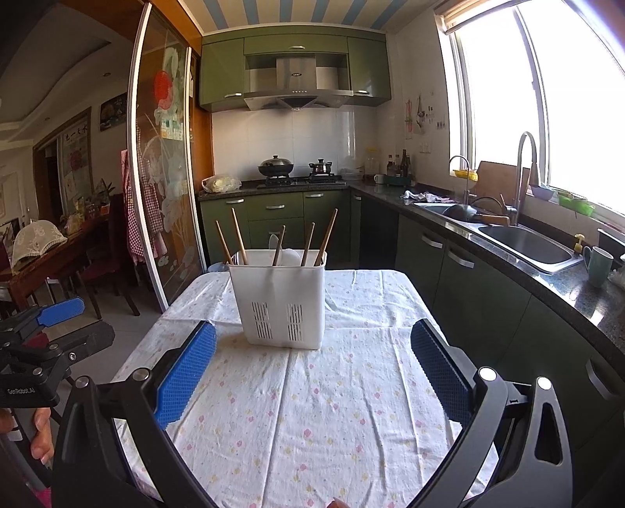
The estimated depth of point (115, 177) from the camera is 206cm.
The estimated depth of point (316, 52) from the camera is 159cm.
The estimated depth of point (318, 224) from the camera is 206cm.
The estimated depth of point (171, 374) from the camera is 7cm.
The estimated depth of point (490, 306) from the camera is 55cm.
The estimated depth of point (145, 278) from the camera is 201cm.
